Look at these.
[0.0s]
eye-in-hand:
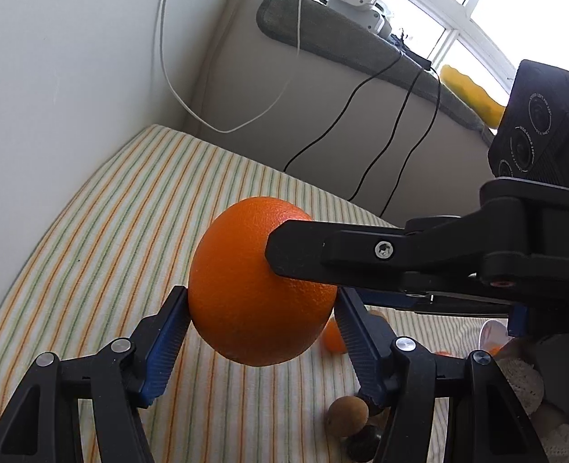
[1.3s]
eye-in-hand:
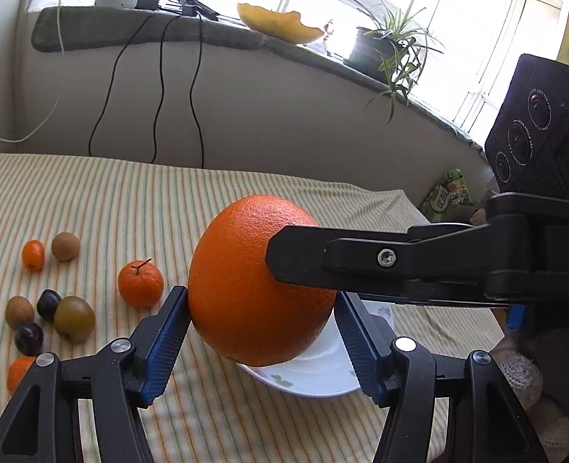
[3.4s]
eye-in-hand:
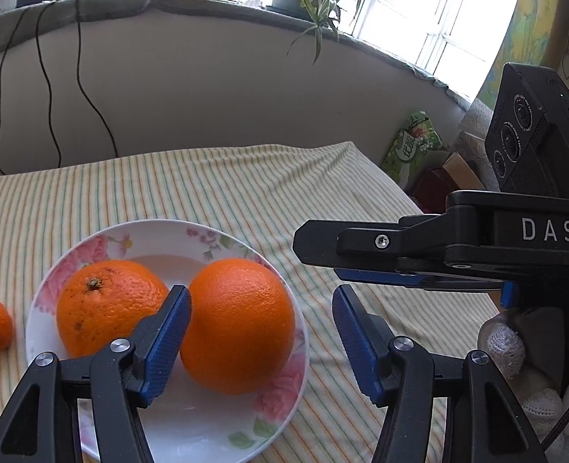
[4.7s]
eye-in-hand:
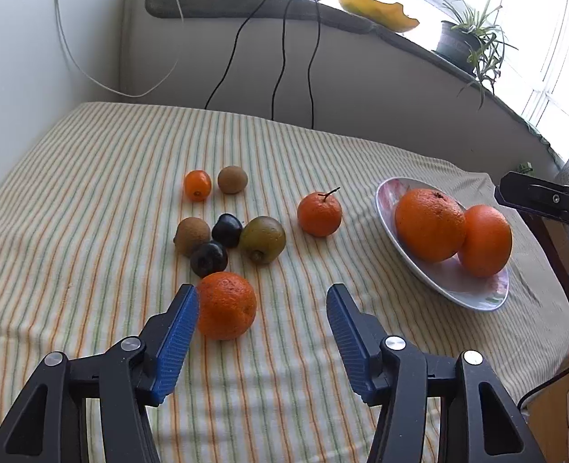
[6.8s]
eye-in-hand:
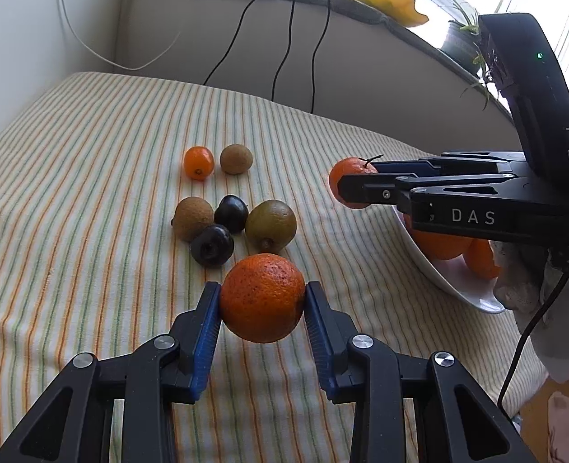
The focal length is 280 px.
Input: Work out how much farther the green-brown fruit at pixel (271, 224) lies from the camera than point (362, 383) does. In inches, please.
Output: ~3.9 inches
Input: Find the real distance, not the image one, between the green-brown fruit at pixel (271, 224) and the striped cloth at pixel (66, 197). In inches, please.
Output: ~5.6 inches
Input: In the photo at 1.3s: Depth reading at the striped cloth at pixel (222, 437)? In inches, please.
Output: ~5.7 inches
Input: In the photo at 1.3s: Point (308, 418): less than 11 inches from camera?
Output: yes
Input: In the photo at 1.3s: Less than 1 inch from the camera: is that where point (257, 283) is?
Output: no
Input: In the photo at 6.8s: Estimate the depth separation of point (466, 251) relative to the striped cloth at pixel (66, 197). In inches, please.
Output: ~3.2 inches
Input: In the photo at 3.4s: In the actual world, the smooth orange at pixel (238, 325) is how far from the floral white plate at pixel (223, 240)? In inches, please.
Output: ~3.8 inches
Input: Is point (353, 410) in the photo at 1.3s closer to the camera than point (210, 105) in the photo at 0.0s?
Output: yes
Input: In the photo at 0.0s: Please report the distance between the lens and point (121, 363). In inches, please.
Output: ~2.4 inches
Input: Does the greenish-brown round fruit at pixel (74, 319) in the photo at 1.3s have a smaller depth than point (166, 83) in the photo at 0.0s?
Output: yes
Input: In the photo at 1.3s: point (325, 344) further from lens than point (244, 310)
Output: yes
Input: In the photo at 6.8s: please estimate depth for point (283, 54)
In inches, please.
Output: ~16.4 inches
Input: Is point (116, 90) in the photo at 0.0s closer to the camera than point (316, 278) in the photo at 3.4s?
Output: yes
